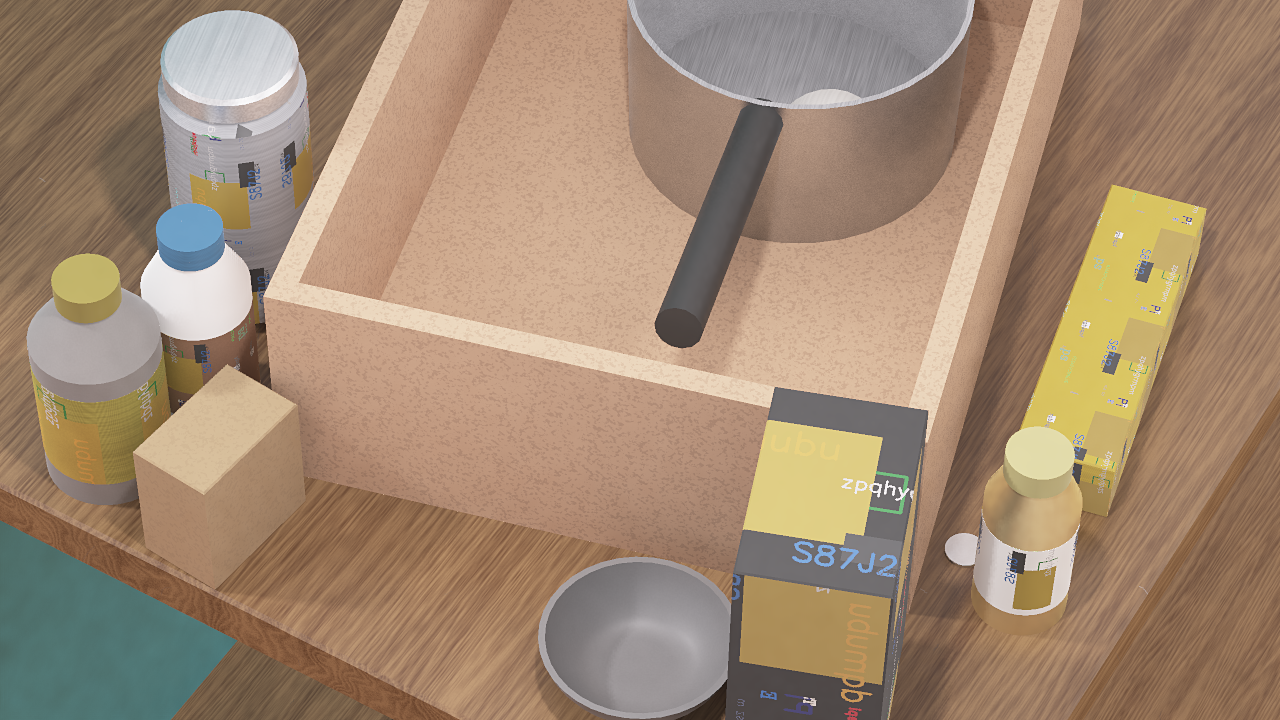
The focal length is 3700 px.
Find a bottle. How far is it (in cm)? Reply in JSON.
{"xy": [199, 301], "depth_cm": 166.7}
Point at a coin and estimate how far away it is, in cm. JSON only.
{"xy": [961, 549], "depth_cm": 169.3}
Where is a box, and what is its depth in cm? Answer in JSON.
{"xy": [825, 560], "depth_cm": 148.4}
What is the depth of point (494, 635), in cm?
165.9
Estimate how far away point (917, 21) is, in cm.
188.4
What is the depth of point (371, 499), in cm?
171.0
